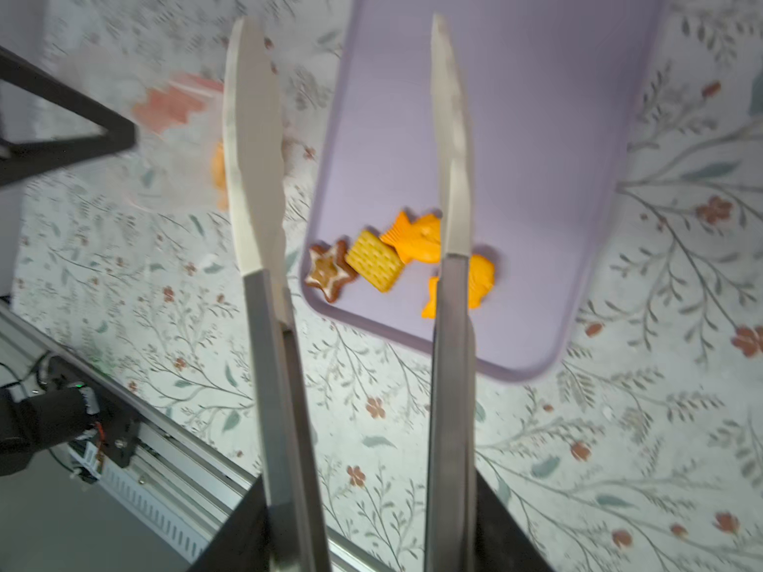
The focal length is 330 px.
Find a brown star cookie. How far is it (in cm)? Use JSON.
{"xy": [329, 274], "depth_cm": 28.7}
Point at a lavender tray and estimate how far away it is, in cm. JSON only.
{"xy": [553, 58], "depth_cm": 23.6}
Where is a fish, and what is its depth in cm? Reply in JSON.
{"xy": [415, 239], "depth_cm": 25.9}
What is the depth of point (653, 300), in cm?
21.8
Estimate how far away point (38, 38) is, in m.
0.528
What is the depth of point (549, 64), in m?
0.237
